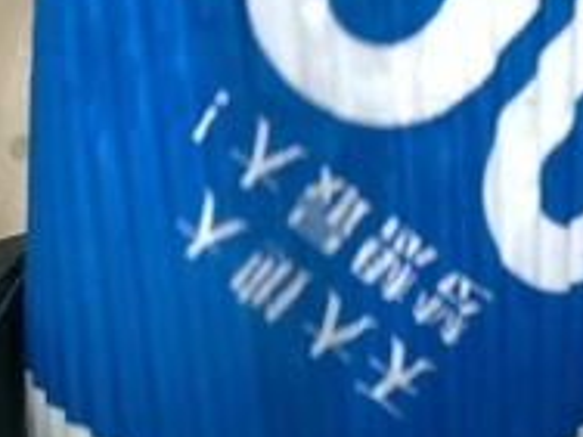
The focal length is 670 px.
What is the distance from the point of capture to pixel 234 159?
46mm

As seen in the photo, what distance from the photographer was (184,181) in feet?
0.156

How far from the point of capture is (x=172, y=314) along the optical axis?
0.161ft

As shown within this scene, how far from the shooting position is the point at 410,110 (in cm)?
4.7

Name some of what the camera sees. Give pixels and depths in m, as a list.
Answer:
- cup [314, 243]: 0.047 m

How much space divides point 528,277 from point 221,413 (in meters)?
0.025

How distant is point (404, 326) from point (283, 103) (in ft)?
0.058

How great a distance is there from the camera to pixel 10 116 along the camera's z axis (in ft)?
0.526

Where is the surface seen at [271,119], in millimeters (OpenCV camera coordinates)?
(-1, -7, 46)

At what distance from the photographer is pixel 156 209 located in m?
0.049

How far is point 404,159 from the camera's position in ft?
0.154

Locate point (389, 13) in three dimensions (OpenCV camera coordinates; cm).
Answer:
(0.6, -1.3, 4.5)

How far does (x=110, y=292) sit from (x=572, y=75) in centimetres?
3.8

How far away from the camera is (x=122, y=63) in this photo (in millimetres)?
48
